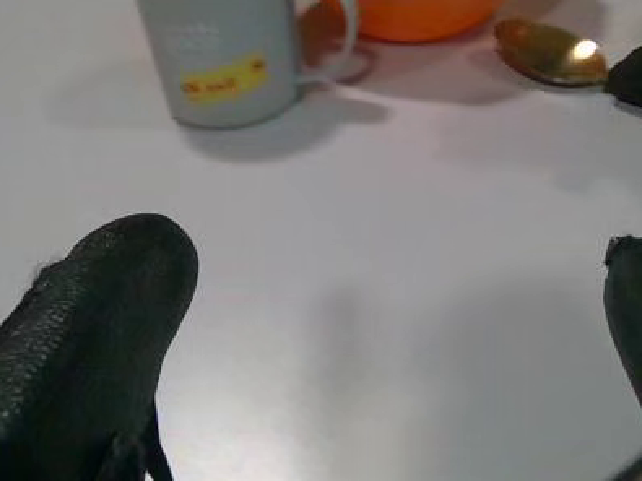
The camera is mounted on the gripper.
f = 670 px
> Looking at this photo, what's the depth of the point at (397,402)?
21.3 cm
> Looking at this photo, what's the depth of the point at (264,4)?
29.8 cm
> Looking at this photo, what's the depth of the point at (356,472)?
19.9 cm
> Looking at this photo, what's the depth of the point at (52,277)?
7.7 cm
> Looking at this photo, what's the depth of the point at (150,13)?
30.0 cm
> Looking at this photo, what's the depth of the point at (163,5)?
29.1 cm
